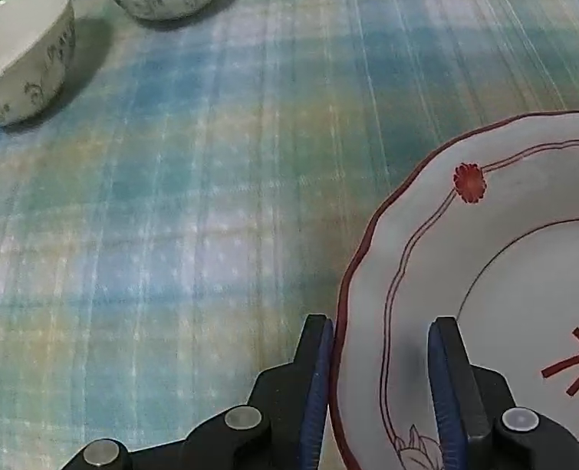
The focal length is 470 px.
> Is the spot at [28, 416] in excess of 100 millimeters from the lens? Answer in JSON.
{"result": true}
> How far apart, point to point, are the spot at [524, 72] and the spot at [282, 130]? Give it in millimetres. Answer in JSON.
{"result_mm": 163}
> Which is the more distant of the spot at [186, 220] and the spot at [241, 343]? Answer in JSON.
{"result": "spot at [186, 220]"}
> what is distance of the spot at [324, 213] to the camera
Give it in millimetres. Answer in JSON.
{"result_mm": 239}
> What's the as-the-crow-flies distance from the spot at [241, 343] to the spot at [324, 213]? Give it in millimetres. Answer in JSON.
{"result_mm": 78}
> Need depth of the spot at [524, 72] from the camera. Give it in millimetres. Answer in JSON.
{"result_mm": 268}
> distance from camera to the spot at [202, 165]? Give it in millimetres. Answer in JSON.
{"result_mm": 267}
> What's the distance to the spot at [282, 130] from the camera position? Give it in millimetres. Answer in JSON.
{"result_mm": 271}
